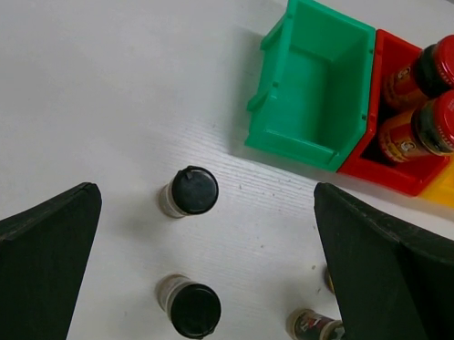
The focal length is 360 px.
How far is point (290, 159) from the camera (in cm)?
44.7
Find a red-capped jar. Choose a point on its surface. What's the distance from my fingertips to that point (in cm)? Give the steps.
Where the fingertips would meet: at (206, 190), depth ≈ 14.9 cm
Red-capped jar: at (449, 125), depth ≈ 35.2 cm
Ahead = object depth − fingertip depth = 35.2 − 14.9 = 20.3 cm
Right of the fingertips ≈ 23.4 cm
Down from the fingertips ≈ -4.2 cm
Total distance = √(ahead² + right² + down²) = √(20.3² + 23.4² + (-4.2)²) = 31.3 cm
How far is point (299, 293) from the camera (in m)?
0.41
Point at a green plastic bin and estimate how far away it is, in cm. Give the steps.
Pixel: (307, 107)
Edges: (291, 158), (336, 12)
Size in the image = √((336 − 291)² + (158 − 12)²) = 153 px
Physical size ≈ 18.1 cm
Depth = focal length × physical size ÷ size in the image = 360 × 18.1 ÷ 153 = 42.6 cm
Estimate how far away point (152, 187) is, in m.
0.39
